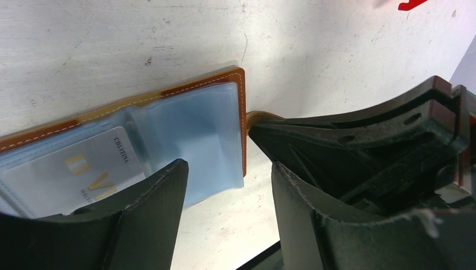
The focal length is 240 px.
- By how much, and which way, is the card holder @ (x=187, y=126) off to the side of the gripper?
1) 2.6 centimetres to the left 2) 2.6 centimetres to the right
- 1
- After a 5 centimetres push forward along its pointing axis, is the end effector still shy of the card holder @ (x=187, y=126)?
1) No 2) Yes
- 1
